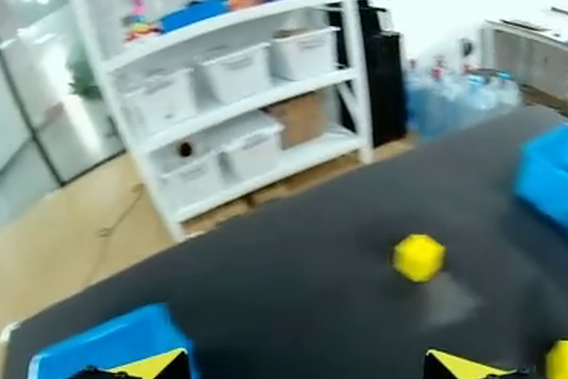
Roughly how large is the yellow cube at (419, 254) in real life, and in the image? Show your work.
Real size ≈ 4.7 cm
Endpoints: (404, 275), (432, 238)
Apparent size = √((432 - 404)² + (275 - 238)²) = 46 px
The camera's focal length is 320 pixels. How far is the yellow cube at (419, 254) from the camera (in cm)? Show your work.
Distance = focal length · real size / apparent size = 320 · 4.7 / 46 = 32.7 cm
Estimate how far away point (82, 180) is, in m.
2.446
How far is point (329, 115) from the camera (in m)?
1.926
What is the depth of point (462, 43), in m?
1.847
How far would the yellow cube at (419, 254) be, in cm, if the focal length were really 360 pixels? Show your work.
Distance = focal length · real size / apparent size = 360 · 4.7 / 46 = 36.8 cm
